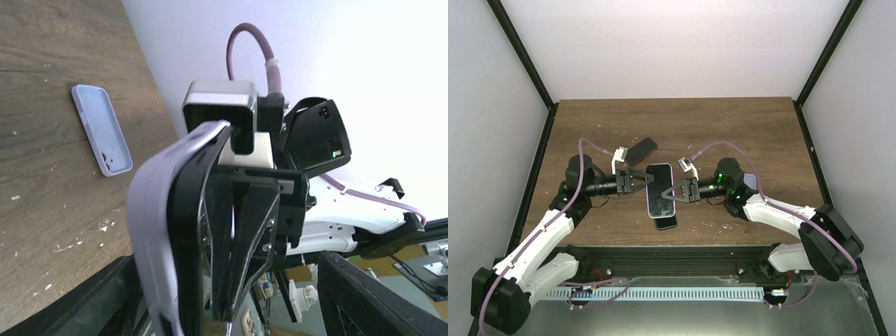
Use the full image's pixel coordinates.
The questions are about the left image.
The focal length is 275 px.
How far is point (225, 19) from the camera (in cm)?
68.9
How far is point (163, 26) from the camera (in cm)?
72.1
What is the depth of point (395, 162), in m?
0.71
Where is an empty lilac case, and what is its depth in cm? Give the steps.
Pixel: (102, 129)
Edges: (85, 84), (119, 174)
Size in the image = √((119 − 85)² + (174 − 84)²) = 96 px
Actual size ≈ 15.4 cm
Depth = focal length × actual size ÷ size in the image = 275 × 15.4 ÷ 96 = 44.1 cm
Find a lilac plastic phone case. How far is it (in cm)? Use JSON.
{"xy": [151, 238], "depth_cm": 6.9}
